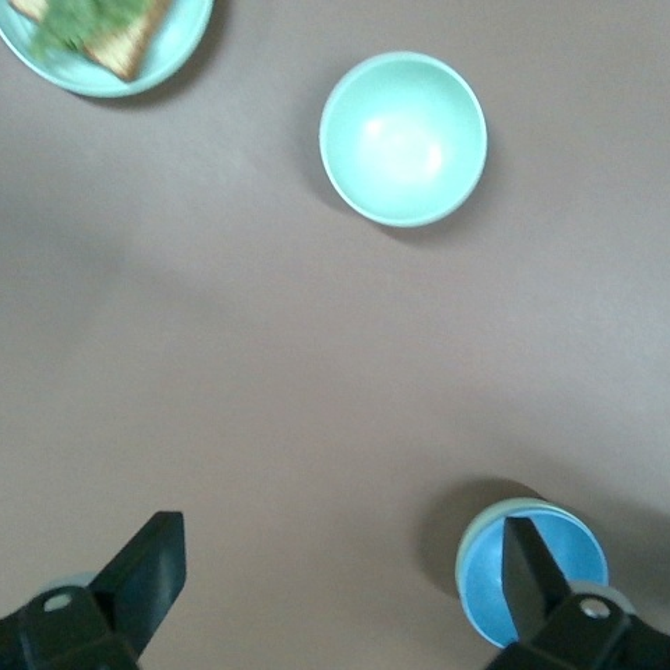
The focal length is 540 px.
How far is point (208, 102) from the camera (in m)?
0.488
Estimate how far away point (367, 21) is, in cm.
47.6
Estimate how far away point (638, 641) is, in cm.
10.1
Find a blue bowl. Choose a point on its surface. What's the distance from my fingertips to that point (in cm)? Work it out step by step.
Where the fingertips would meet: at (344, 545), depth ≈ 16.4 cm
Blue bowl: at (404, 124), depth ≈ 47.7 cm
Ahead = object depth - fingertip depth = 47.7 - 16.4 = 31.3 cm
Right of the fingertips ≈ 3.3 cm
Down from the fingertips ≈ -25.3 cm
Total distance = sqrt(ahead^2 + right^2 + down^2) = sqrt(31.3^2 + 3.3^2 + (-25.3)^2) = 40.4 cm
